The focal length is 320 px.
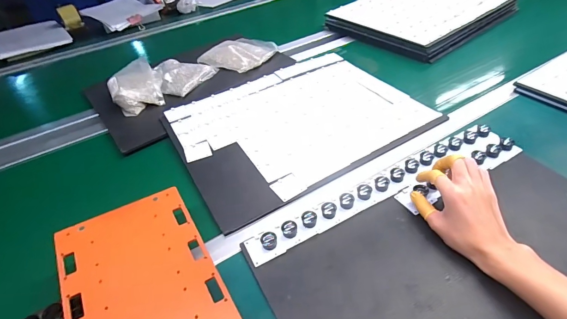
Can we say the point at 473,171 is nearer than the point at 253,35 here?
Yes

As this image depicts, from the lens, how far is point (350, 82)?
0.752 m

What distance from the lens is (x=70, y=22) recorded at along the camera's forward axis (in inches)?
44.95

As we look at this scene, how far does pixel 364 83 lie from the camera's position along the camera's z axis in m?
0.746

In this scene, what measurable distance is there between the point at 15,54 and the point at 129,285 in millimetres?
1060

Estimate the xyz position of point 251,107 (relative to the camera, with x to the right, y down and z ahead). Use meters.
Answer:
(-0.070, -0.114, 0.712)

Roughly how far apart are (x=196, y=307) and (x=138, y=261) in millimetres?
99

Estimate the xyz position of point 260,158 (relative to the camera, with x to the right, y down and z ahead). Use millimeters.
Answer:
(-42, -1, 590)

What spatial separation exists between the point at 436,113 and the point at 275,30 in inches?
44.92

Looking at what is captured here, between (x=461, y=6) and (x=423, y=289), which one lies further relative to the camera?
(x=461, y=6)

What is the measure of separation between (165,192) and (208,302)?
0.176 metres

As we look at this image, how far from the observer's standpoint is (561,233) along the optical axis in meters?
0.438

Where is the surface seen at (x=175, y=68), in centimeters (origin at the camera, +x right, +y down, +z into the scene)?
(-28.2, -23.7, 84.5)

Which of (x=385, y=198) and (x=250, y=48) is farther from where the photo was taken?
(x=250, y=48)

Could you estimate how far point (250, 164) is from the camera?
58.5 cm

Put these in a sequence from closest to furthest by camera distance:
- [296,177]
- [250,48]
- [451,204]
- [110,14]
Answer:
[451,204] → [296,177] → [250,48] → [110,14]

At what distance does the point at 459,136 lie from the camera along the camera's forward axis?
578mm

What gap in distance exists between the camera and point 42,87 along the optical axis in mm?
1826

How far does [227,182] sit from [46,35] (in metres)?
1.051

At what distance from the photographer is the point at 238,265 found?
444mm

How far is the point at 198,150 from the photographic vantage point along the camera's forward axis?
0.621m

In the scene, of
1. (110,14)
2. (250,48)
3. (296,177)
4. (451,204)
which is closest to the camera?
(451,204)

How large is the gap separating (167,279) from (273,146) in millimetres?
310
